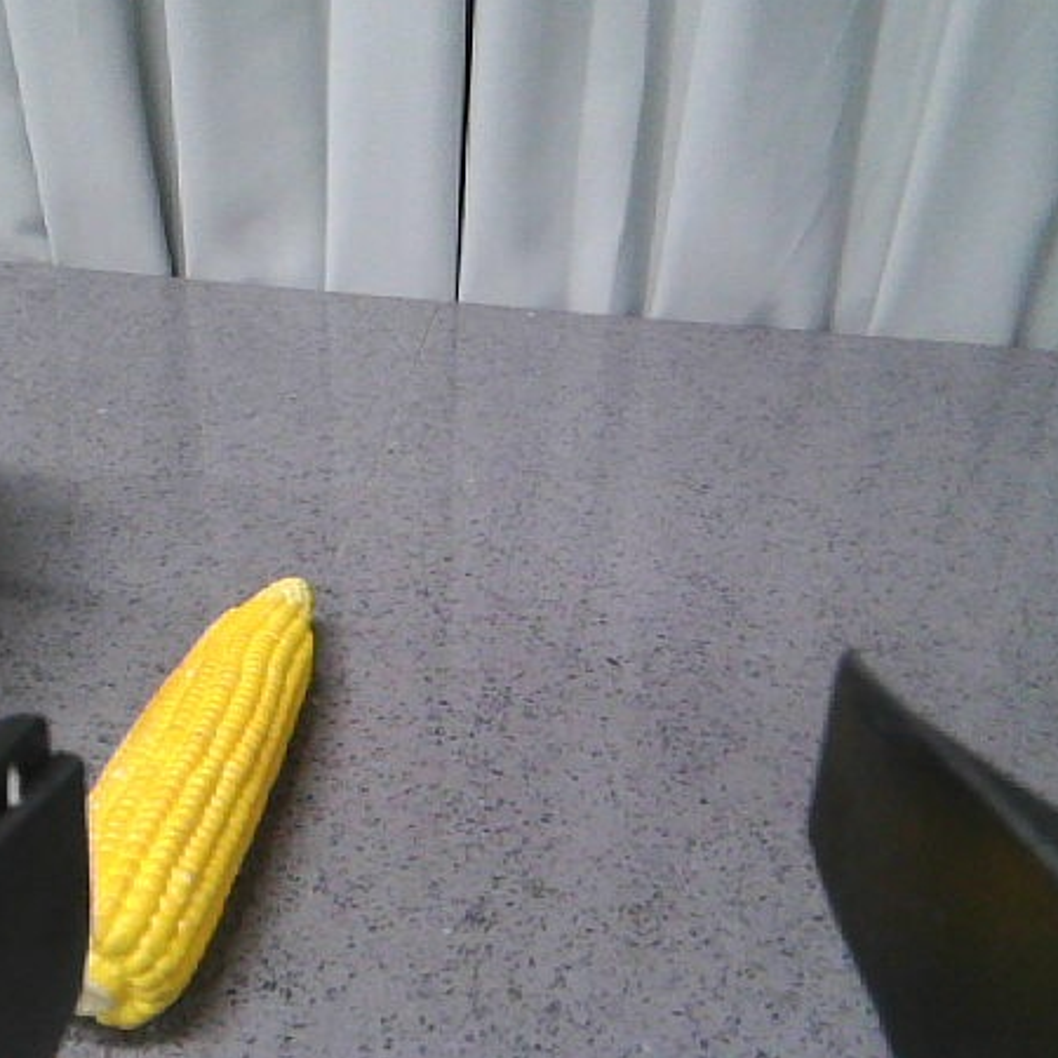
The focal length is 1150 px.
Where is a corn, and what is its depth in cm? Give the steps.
Pixel: (179, 793)
Endpoints: (108, 763), (256, 823)
Size in pixels = √((256 - 108)² + (823 - 763)²) = 160 px
Actual size ≈ 4.7 cm
Distance = focal length × actual size / size in pixels = 1150 × 4.7 / 160 = 33.8 cm
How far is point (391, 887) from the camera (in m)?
0.362
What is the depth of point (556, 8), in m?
0.675
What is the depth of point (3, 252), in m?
0.822
